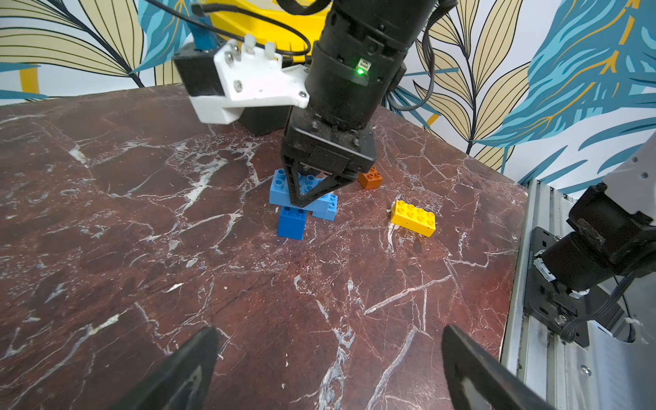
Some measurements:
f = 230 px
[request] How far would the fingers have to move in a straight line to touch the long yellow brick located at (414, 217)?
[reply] 28.9 centimeters
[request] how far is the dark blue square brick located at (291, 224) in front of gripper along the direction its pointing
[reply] 18.1 centimeters
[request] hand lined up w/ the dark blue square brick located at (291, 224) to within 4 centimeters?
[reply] no
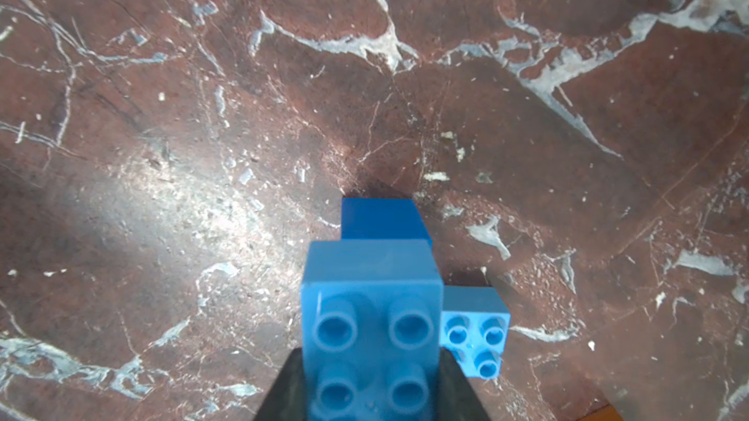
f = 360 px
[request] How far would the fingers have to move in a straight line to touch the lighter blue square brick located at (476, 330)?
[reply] 8.0 centimeters
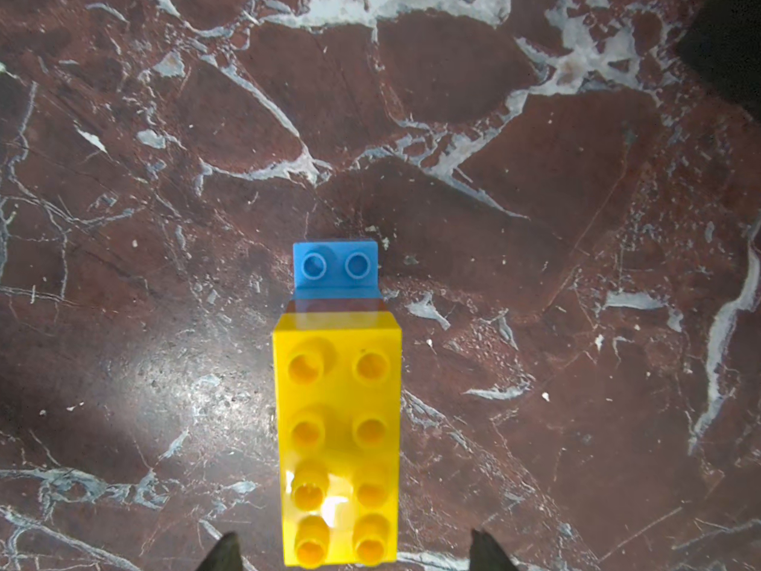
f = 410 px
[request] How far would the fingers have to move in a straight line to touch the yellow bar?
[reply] 2.4 centimeters
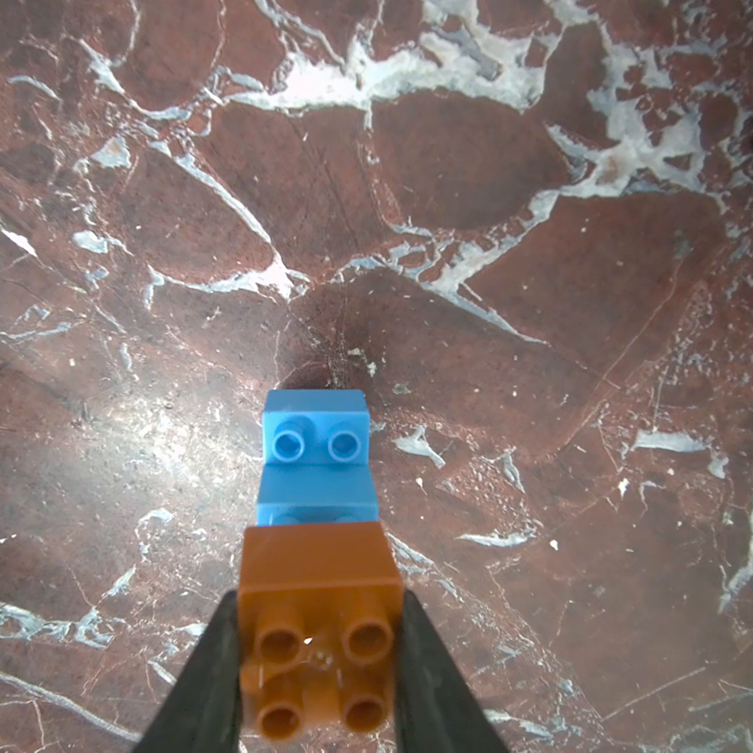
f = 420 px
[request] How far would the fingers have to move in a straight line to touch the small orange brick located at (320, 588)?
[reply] 2.0 centimeters
